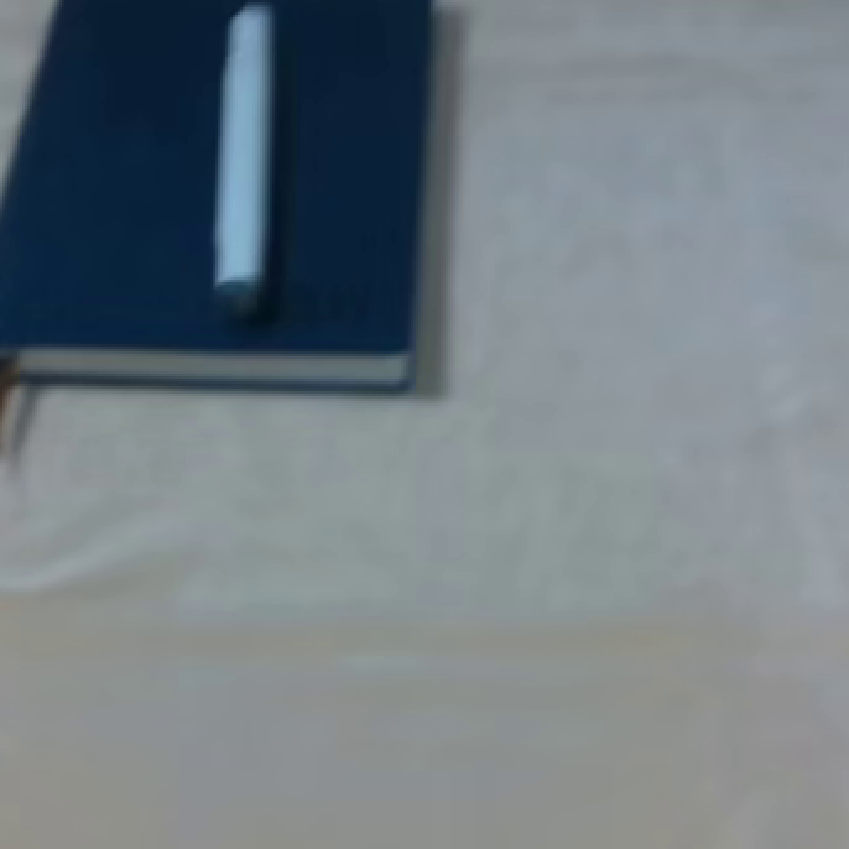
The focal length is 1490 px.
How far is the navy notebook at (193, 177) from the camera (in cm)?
55.1
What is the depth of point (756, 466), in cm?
49.3
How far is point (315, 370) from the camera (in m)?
0.503
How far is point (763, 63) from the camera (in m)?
0.607
